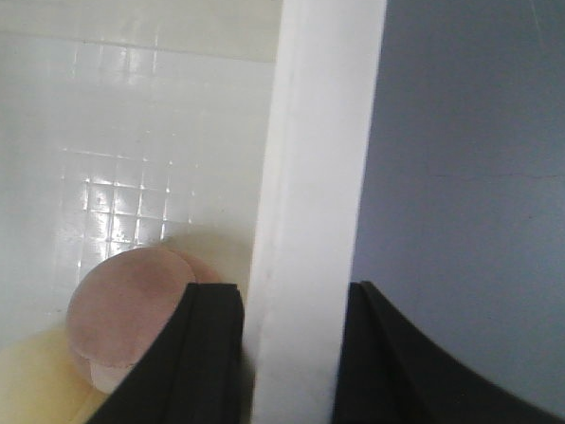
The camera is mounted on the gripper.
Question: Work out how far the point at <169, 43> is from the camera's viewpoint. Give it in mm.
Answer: It's 291 millimetres away.

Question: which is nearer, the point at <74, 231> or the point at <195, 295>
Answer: Pretty sure it's the point at <195, 295>.

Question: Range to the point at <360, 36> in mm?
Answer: Approximately 85 millimetres.

